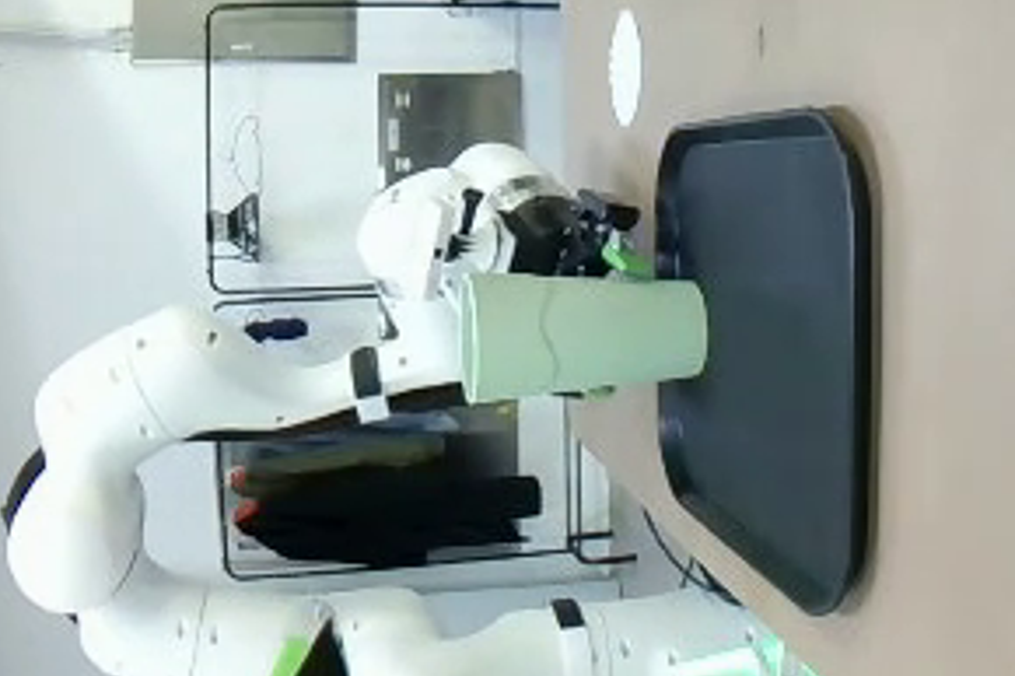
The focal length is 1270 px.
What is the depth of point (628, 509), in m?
4.540
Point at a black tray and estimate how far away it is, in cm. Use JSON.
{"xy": [761, 197], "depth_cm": 73.0}
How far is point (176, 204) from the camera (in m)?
4.212
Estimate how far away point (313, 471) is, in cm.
426.0
